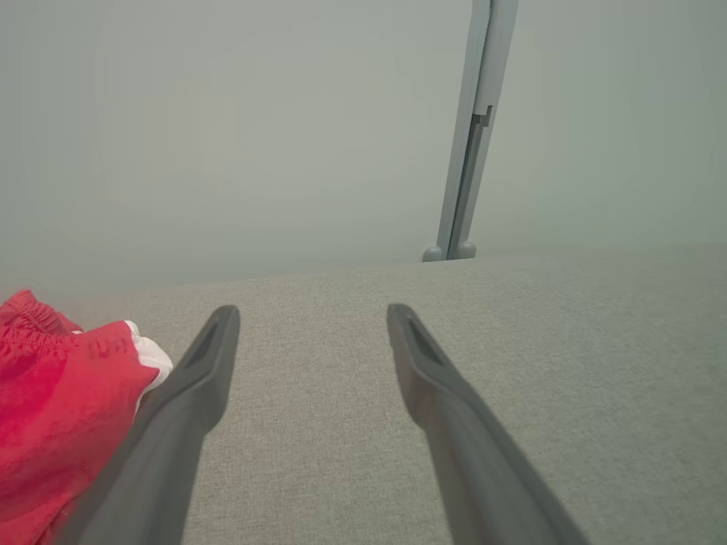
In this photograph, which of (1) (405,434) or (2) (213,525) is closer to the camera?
(2) (213,525)

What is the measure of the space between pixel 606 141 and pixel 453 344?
2.170 feet

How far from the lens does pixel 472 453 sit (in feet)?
0.214

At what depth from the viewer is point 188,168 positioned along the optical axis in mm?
596

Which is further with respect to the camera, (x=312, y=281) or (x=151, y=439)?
(x=312, y=281)

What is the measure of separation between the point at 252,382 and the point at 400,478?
0.127 m

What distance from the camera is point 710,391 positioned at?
29.1cm

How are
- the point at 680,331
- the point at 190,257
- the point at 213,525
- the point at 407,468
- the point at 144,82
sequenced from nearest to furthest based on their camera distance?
the point at 213,525 → the point at 407,468 → the point at 680,331 → the point at 144,82 → the point at 190,257

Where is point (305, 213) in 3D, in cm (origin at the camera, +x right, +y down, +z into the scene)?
(-10.7, -11.0, 68.5)

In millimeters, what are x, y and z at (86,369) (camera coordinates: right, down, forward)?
(-165, 58, 200)

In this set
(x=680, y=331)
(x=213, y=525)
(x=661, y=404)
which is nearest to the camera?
(x=213, y=525)

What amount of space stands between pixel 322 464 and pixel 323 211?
527mm

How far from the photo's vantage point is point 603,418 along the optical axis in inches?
10.38

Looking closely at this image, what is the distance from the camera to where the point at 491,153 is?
2.381 ft

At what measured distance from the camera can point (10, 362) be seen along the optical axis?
0.616ft

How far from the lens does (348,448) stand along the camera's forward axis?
0.232m

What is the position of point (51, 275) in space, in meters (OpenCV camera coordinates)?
(-0.575, 0.003, 0.613)

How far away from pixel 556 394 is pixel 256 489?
0.220 m

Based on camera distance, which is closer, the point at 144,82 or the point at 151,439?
the point at 151,439

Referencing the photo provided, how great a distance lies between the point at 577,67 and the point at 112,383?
0.817 meters

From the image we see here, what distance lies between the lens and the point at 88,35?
1.564 ft

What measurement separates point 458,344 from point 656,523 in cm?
16.1

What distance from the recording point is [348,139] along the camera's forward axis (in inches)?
25.30
